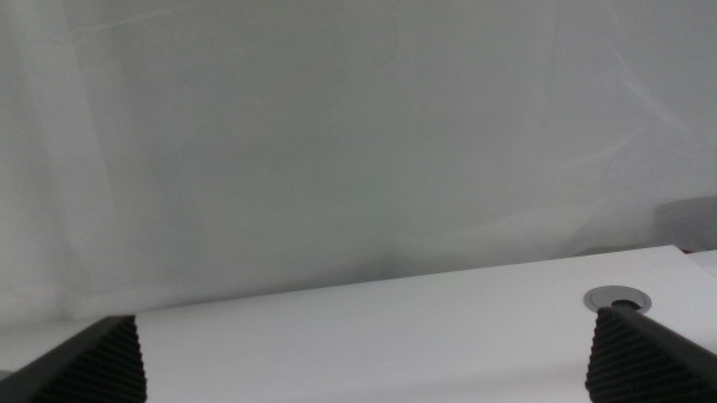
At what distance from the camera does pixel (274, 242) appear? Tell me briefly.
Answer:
Close to 60.4 cm.
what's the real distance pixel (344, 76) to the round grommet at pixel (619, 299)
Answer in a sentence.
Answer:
The distance is about 33.9 cm.
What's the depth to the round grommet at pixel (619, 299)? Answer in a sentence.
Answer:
The camera is 51.6 cm from the round grommet at pixel (619, 299).
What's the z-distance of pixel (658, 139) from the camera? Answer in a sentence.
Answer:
I'd estimate 61.5 cm.
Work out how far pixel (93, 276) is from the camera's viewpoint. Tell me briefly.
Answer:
Looks like 59.7 cm.
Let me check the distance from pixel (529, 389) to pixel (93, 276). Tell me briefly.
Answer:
Around 46.3 cm, point to point.
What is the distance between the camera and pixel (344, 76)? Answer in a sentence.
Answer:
The camera is 54.6 cm from pixel (344, 76).
